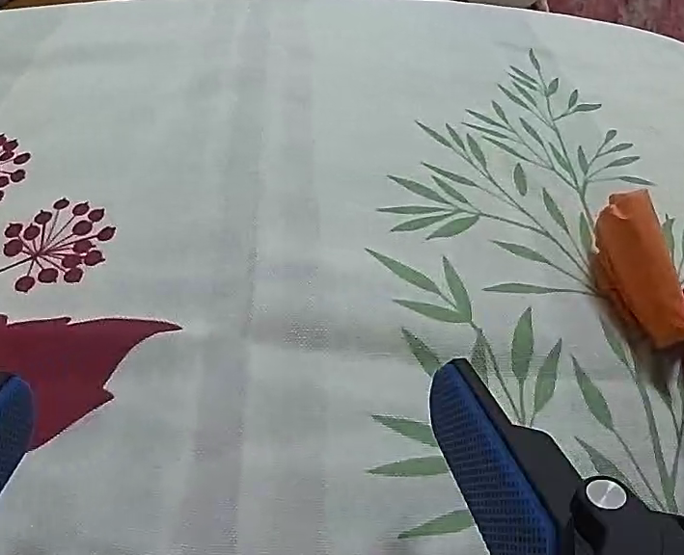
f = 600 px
> Could you estimate how far point (193, 451) is from the camera?
[a] 141 millimeters [b] 82 millimeters
a
> Could you estimate how far point (77, 310) is from the camera?
[a] 89 millimeters [b] 165 millimeters
b
> Could you estimate how far point (194, 104) is from the camera?
[a] 241 millimeters [b] 889 millimeters [c] 463 millimeters [d] 126 millimeters
a
